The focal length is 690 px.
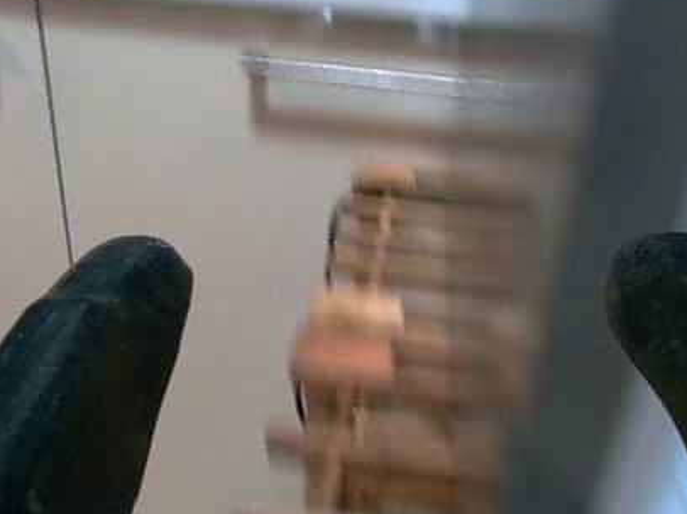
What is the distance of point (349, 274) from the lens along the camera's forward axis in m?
0.46

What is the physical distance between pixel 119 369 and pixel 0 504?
2.1 centimetres

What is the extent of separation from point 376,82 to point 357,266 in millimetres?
193

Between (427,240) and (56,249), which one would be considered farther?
(56,249)

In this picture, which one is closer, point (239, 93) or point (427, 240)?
point (427, 240)

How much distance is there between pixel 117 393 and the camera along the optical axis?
0.08 m

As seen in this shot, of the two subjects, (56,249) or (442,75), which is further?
(56,249)

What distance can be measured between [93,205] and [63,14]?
187mm

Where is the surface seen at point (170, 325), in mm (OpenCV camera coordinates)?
(-24, 9, 97)

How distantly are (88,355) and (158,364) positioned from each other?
22 mm

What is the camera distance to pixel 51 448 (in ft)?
0.20

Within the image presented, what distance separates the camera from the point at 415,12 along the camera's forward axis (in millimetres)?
535

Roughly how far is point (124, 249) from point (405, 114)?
0.51 m

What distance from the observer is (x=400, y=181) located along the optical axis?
580 millimetres

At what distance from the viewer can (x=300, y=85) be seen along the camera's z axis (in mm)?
589

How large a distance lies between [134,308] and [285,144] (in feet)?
1.80

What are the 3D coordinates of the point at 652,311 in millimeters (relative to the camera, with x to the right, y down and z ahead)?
(41, 7, 92)

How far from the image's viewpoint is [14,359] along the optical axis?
6.8 cm

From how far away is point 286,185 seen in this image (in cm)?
63.7

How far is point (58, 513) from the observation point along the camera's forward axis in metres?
0.06

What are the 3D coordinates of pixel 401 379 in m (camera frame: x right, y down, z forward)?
(0.030, 0.062, 0.354)
